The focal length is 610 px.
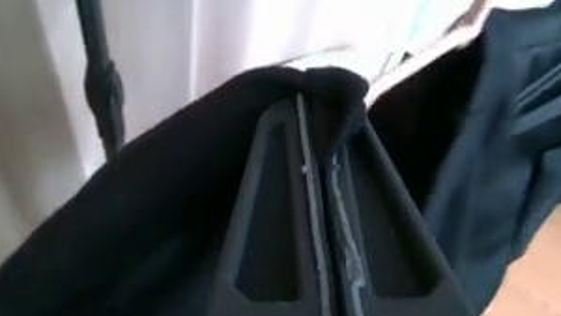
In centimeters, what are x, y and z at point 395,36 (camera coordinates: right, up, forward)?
(28.6, 30.6, 151.6)

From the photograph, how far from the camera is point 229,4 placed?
89.2 cm

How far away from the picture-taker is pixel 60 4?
2.120 ft

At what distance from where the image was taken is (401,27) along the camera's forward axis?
1.484 meters

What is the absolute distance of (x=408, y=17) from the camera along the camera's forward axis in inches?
58.27

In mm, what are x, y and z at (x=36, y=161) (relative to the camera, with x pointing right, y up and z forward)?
(-338, -5, 824)

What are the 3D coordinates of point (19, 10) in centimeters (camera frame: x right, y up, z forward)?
(-27.0, 15.3, 61.1)

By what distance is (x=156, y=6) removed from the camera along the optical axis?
30.26 inches

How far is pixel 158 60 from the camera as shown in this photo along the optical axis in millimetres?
855

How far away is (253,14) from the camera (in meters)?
0.970

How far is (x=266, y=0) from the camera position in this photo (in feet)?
3.194

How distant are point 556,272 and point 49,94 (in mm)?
1238

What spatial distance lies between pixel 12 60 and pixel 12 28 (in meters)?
0.044

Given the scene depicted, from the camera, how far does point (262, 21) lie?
39.83 inches
